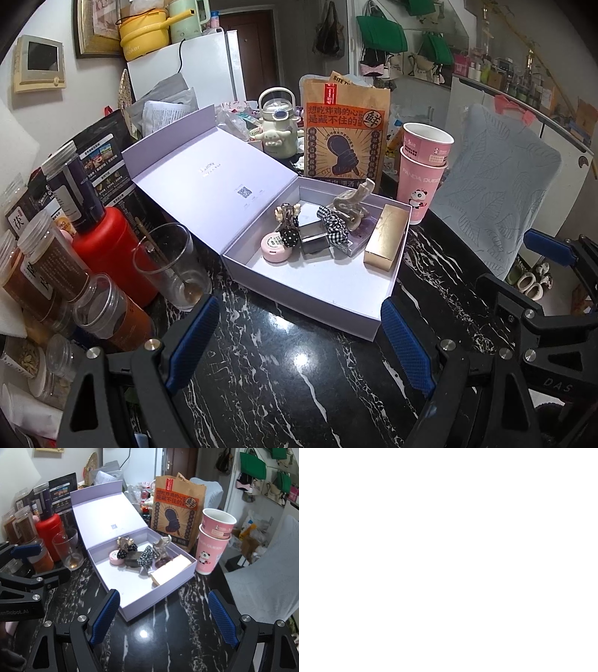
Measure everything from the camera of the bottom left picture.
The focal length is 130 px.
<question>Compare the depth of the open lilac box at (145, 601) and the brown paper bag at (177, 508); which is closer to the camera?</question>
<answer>The open lilac box.</answer>
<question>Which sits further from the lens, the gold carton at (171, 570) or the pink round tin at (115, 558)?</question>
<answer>The pink round tin.</answer>
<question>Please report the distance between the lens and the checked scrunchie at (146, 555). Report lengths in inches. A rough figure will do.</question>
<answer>Approximately 14 in.</answer>
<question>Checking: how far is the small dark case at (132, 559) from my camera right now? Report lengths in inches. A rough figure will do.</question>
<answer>Approximately 14 in.</answer>
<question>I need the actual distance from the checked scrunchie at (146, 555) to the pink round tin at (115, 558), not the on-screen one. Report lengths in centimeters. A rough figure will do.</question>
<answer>Approximately 10 cm.</answer>
